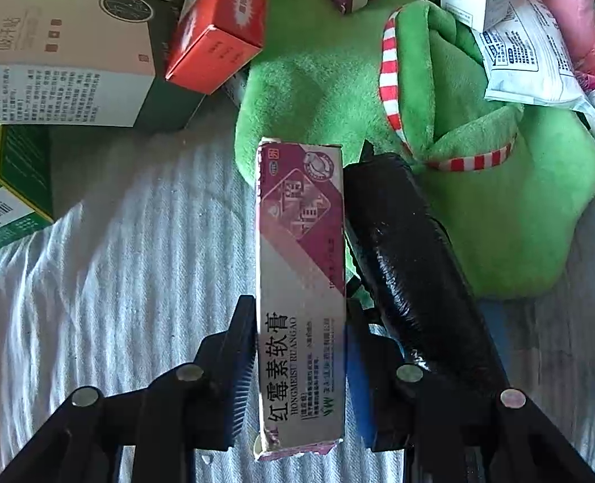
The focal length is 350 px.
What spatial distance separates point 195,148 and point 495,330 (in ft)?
0.57

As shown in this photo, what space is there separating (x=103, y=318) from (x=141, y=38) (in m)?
0.13

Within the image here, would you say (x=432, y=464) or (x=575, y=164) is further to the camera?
(x=575, y=164)

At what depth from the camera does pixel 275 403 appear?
9.6cm

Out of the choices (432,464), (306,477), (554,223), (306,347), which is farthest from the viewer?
(554,223)

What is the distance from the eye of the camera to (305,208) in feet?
0.35

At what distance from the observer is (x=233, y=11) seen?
0.11 meters

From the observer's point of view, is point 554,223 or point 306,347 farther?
point 554,223

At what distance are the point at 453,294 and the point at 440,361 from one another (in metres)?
0.02

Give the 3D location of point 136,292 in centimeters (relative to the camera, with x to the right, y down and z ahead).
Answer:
(-7.1, 2.3, 14.2)

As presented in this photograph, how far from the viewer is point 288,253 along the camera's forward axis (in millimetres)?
103

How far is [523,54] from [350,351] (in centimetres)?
16.7

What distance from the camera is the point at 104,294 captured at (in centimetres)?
14.0

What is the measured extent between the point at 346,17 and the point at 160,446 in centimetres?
17.5

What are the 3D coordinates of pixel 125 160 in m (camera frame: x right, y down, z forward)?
(-0.087, -0.040, 0.158)

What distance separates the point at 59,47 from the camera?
0.322 ft

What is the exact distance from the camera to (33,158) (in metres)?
0.13

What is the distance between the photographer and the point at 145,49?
0.13m

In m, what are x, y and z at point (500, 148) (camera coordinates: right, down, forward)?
(0.100, -0.044, 0.146)

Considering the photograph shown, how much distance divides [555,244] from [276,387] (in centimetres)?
15.0

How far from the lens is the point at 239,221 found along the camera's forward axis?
0.16 metres

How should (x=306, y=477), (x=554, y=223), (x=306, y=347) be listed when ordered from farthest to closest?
(x=554, y=223) > (x=306, y=477) > (x=306, y=347)

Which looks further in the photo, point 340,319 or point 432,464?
point 340,319
